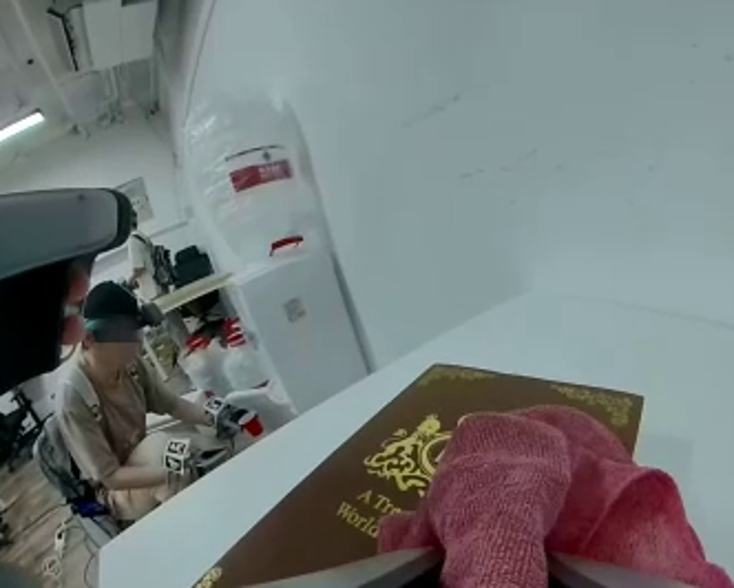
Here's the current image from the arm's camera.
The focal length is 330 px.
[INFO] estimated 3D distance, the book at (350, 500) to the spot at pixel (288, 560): 4.0 centimeters
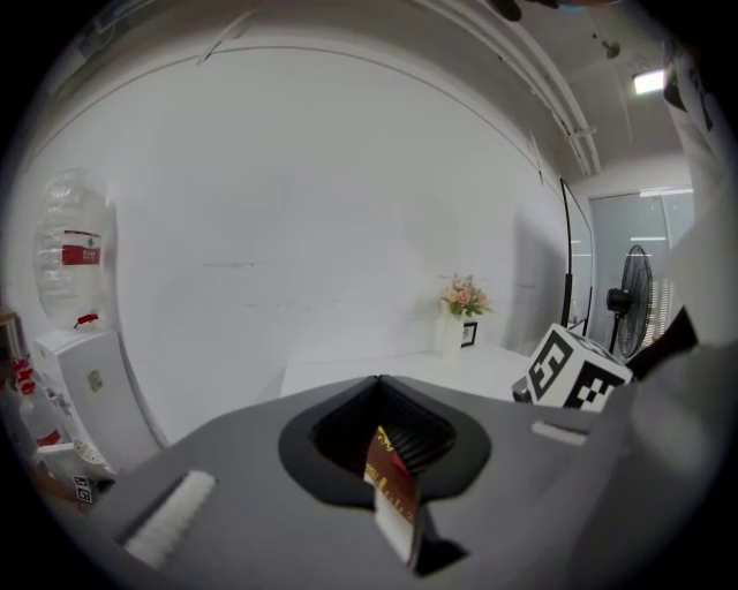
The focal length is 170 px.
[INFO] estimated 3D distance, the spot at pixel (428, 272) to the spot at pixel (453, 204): 33.2 centimeters
